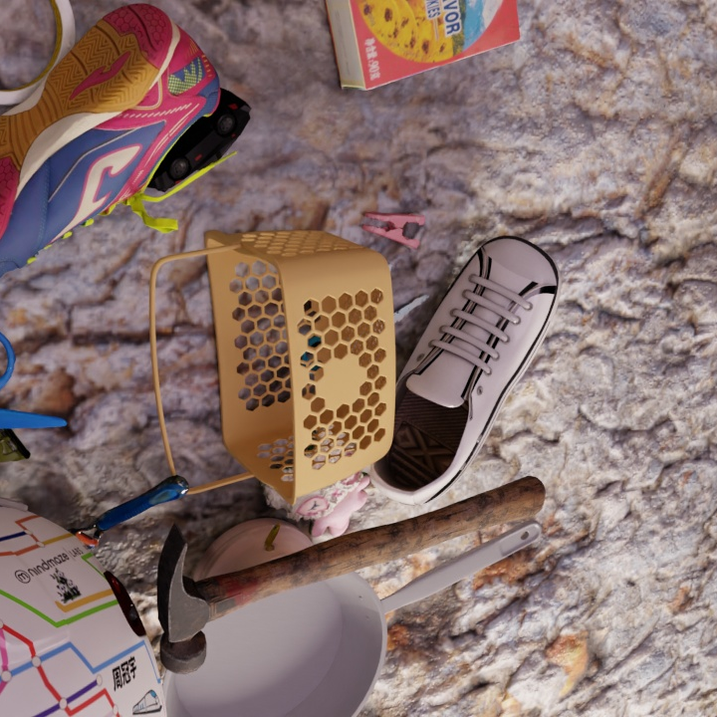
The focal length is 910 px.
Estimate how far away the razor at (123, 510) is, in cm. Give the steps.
Edges: (81, 540), (186, 480)
Real size parallel to the image plane: about 9.1 cm
Apparent size = sqrt((186 - 81)^2 + (540 - 480)^2) = 121 px
Distance from the camera = focal length * real size / apparent size = 910 * 9.1 / 121 = 68.4 cm
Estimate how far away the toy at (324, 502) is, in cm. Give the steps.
Edges: (265, 498), (370, 482)
Real size parallel to the image plane: about 9.2 cm
Apparent size = sqrt((370 - 265)^2 + (498 - 482)^2) = 106 px
Distance from the camera = focal length * real size / apparent size = 910 * 9.2 / 106 = 79.0 cm
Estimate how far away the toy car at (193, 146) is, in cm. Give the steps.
Edges: (241, 99), (162, 191)
Real size parallel to the image plane: about 8.6 cm
Apparent size = sqrt((241 - 162)^2 + (191 - 99)^2) = 121 px
Distance from the camera = focal length * real size / apparent size = 910 * 8.6 / 121 = 64.7 cm
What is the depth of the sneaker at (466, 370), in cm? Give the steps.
Edges: (539, 246), (389, 497)
Real size parallel to the image plane: about 23.9 cm
Apparent size = sqrt((539 - 389)^2 + (497 - 246)^2) = 292 px
Distance from the camera = focal length * real size / apparent size = 910 * 23.9 / 292 = 74.5 cm
